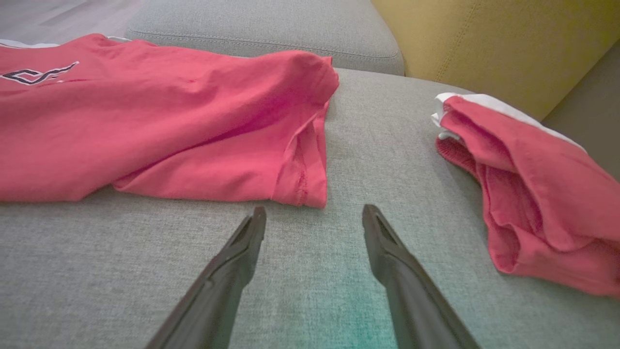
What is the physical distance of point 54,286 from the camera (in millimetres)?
101

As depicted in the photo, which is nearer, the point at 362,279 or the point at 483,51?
the point at 362,279

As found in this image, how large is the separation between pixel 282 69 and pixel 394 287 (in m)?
0.14

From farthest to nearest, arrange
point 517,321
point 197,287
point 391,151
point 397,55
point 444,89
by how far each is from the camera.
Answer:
point 397,55 > point 444,89 > point 391,151 > point 517,321 > point 197,287

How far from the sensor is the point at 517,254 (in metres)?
0.14

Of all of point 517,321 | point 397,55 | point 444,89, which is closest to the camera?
point 517,321

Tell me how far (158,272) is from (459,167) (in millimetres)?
217

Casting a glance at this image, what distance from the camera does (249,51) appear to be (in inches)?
16.03

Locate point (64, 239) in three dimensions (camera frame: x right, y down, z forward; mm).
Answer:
(-123, 23, 114)

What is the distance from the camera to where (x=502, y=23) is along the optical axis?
1.150 ft

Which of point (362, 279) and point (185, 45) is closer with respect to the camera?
point (362, 279)

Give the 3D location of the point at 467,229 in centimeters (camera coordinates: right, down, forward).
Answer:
(10.2, 2.3, 15.5)

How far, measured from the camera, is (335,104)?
0.22 meters

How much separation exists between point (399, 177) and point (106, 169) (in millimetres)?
180

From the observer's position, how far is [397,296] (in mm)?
71

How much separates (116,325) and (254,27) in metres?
0.47

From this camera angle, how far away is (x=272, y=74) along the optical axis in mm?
151

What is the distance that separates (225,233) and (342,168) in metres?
0.09

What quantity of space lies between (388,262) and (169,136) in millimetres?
132

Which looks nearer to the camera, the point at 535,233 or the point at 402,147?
the point at 535,233

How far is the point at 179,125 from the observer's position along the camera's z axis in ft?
0.46

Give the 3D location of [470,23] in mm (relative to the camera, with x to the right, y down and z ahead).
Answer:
(255, -270, 367)

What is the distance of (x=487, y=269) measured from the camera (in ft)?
0.46
